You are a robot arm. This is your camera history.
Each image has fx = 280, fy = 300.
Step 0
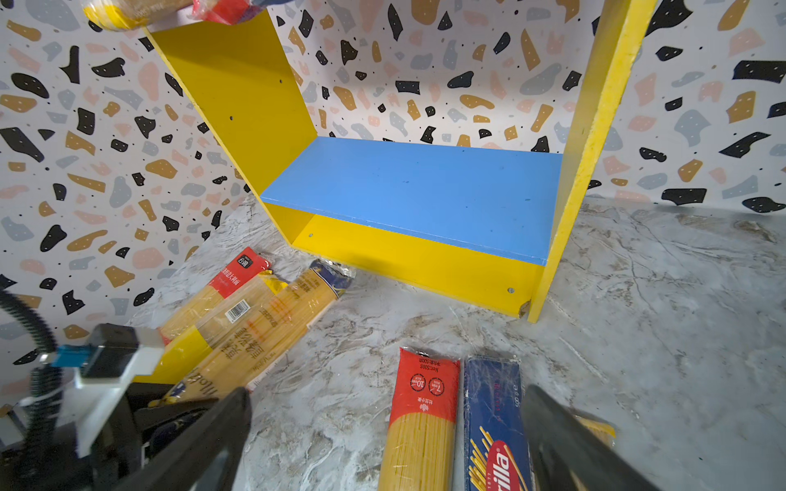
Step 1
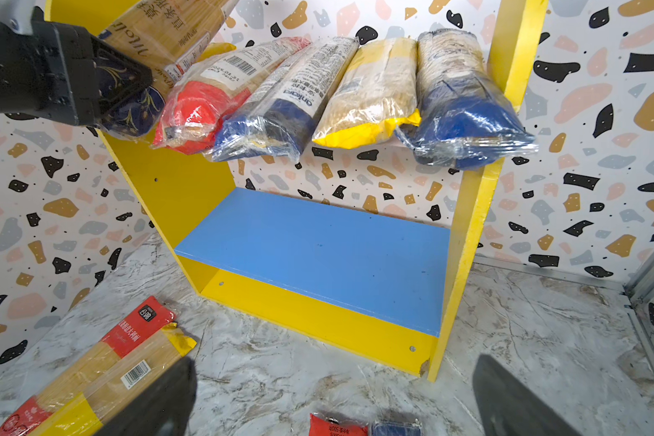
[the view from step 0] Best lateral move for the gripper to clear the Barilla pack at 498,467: left.
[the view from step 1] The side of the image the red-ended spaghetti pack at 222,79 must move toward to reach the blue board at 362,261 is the right.
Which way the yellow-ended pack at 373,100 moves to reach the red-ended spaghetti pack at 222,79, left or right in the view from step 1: left.
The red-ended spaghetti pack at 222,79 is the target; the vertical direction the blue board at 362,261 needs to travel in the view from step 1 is up.
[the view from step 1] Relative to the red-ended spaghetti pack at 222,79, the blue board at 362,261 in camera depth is farther.
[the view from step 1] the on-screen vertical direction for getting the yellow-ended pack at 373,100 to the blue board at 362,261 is down
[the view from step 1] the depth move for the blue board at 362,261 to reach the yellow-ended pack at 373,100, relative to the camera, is closer
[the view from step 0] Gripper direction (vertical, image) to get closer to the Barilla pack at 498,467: down.
